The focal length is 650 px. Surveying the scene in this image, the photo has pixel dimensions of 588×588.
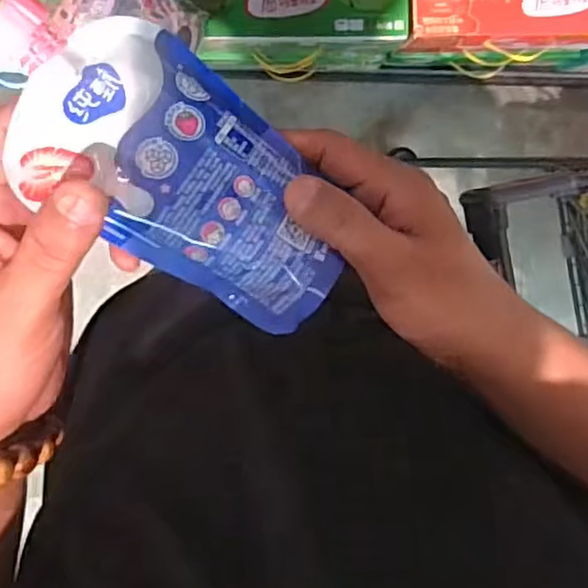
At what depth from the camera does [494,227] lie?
1.619ft

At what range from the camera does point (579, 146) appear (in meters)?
1.389

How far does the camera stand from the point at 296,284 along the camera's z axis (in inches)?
11.29

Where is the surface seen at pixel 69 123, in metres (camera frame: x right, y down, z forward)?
(-0.093, -0.072, 0.263)

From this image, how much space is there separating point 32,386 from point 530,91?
50.17 inches

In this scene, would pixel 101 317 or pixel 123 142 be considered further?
pixel 101 317

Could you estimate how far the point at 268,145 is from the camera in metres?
0.290

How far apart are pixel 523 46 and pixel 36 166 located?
88.8cm

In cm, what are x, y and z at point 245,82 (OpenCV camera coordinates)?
(-10.4, -45.7, 131.9)

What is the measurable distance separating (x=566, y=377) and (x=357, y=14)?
0.702 m

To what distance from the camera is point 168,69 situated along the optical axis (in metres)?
0.273

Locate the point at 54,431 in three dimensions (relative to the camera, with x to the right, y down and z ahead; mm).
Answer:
(-110, 58, 327)

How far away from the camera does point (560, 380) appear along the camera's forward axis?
1.003ft

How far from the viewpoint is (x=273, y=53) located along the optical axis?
3.304ft

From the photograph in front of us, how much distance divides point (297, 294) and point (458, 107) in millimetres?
1184

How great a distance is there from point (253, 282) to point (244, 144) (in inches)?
2.38

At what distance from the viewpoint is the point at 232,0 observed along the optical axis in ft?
2.849

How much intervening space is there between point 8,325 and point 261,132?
0.130 m

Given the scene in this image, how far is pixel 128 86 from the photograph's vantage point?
26.7 centimetres
